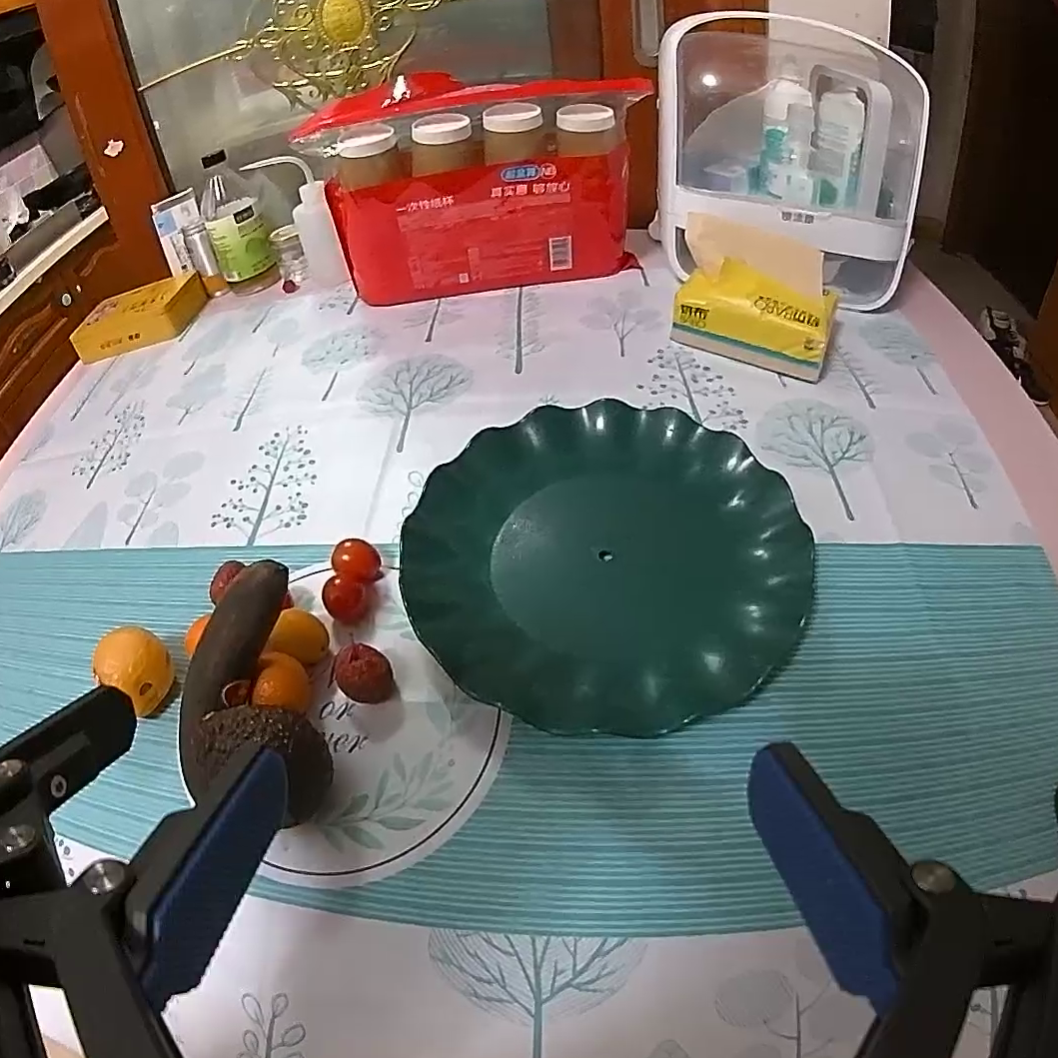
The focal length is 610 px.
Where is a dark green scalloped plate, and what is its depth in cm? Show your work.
Position in the image: (605, 566)
Edge pixels: (400, 558), (814, 576)
Size in pixels = √((814 − 400)² + (576 − 558)²) = 414 px
Real size ≈ 23.7 cm
Distance from the camera = focal length × real size ÷ size in pixels = 610 × 23.7 ÷ 414 = 34.9 cm
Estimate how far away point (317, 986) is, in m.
0.23
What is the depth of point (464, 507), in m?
0.39
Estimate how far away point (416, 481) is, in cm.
42.2
